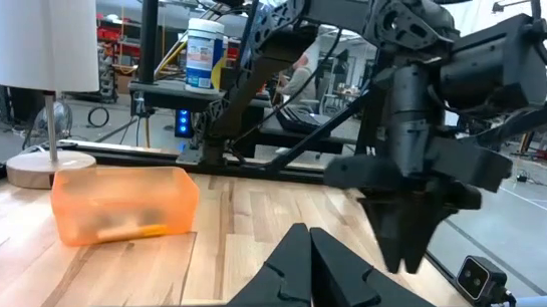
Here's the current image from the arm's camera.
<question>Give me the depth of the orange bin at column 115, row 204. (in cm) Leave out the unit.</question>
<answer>42.0</answer>
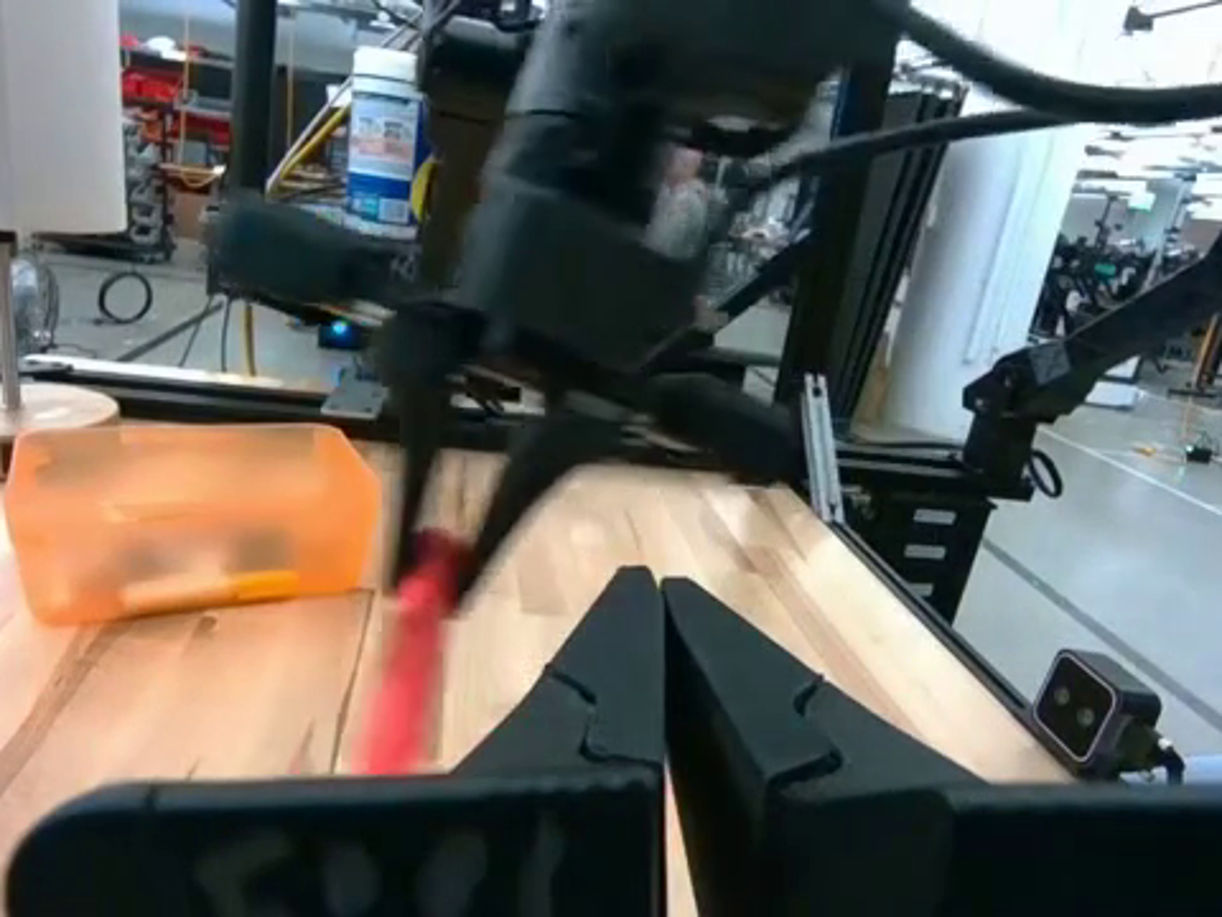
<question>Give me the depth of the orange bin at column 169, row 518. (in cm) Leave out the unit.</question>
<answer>41.9</answer>
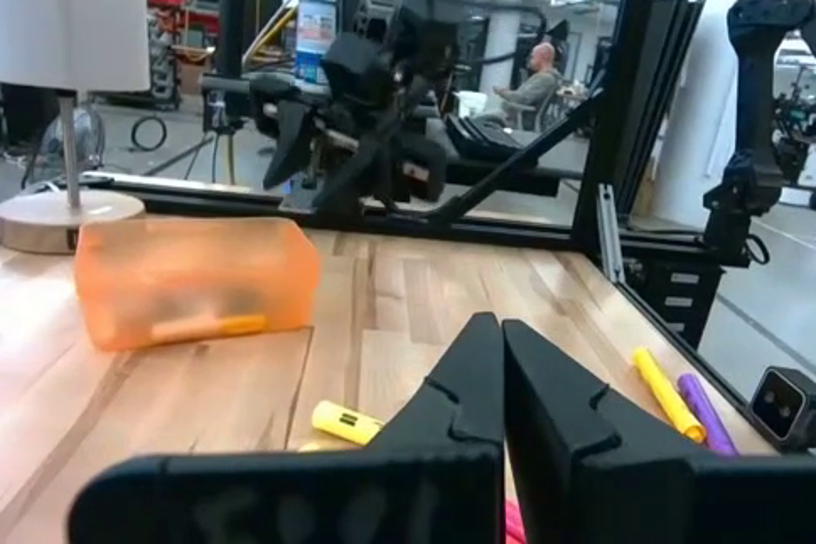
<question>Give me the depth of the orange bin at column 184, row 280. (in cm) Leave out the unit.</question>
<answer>42.2</answer>
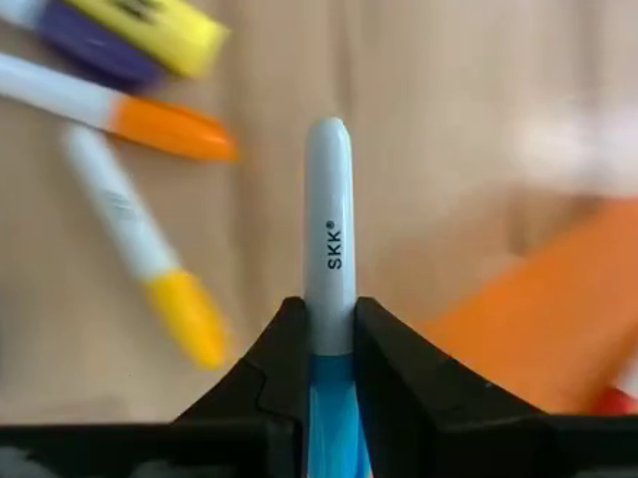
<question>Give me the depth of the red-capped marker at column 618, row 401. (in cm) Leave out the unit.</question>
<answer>23.3</answer>
